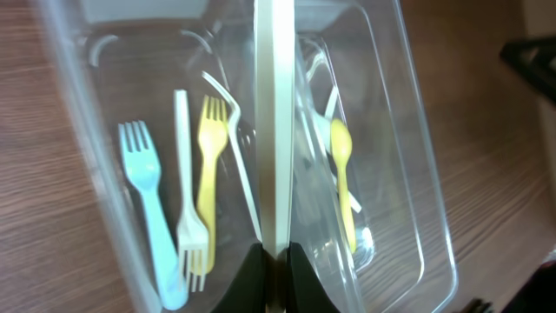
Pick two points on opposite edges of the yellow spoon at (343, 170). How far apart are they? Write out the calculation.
Real size ≈ 15.4 cm
Edge pixels: (339, 120), (350, 249)
Apparent size = √((350 - 339)² + (249 - 120)²) = 129 px
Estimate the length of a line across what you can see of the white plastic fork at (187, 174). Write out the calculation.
Real size ≈ 17.6 cm
Edge pixels: (182, 91), (196, 286)
Apparent size = √((196 - 182)² + (286 - 91)²) = 196 px
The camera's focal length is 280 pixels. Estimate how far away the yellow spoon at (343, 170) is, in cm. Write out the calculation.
Depth = focal length × real size / apparent size = 280 × 15.4 / 129 = 33.4 cm
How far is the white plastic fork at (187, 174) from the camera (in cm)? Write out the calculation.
Depth = focal length × real size / apparent size = 280 × 17.6 / 196 = 25.1 cm
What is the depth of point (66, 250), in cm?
20.9
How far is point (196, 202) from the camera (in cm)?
25.7
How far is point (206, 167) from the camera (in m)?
0.259
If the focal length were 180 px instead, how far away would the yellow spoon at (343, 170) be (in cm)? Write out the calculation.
Depth = focal length × real size / apparent size = 180 × 15.4 / 129 = 21.5 cm
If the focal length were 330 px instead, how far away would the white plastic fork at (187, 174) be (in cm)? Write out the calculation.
Depth = focal length × real size / apparent size = 330 × 17.6 / 196 = 29.6 cm
